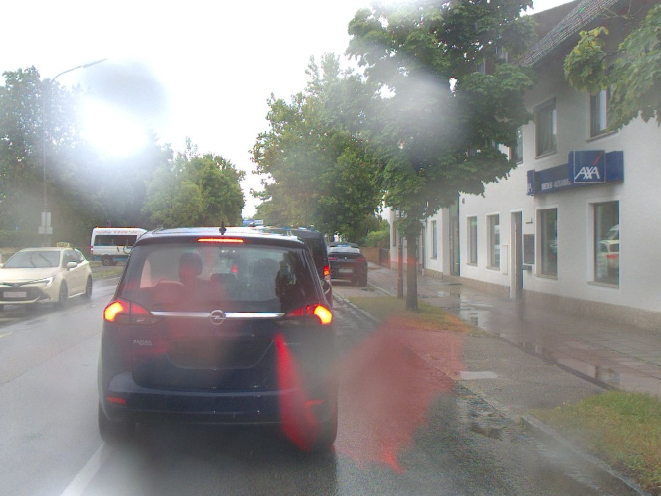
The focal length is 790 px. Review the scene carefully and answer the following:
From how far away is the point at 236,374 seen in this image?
529 cm

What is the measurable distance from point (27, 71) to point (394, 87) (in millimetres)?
34283

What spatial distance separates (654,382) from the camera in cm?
900

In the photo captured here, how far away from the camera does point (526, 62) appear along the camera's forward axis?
19.0 meters

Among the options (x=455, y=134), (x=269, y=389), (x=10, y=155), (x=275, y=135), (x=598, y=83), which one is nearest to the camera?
(x=269, y=389)

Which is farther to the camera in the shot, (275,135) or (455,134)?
(275,135)

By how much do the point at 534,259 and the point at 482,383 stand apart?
12.7 metres

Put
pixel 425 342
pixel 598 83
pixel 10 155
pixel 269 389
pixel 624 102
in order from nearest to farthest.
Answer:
pixel 269 389
pixel 624 102
pixel 598 83
pixel 425 342
pixel 10 155

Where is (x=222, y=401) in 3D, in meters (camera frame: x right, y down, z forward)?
(-0.72, 0.97, 5.25)

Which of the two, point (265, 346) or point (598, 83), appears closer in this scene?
point (265, 346)

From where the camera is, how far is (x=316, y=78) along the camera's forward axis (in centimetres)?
4525

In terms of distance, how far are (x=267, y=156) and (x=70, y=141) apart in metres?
14.0

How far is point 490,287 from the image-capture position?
25748mm

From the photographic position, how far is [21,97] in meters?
43.7

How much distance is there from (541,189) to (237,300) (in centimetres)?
1596

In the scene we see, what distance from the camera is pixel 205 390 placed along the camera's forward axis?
17.2ft

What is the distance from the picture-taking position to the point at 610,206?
17.1 metres

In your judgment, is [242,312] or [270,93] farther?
[270,93]

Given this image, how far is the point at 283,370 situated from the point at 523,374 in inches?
204

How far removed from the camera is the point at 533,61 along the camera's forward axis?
60.8 ft

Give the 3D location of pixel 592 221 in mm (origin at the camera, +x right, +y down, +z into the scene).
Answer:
(5518, -527, 17053)

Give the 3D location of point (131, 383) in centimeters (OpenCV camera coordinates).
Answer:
(-133, 86, 521)

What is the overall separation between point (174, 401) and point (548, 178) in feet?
51.3
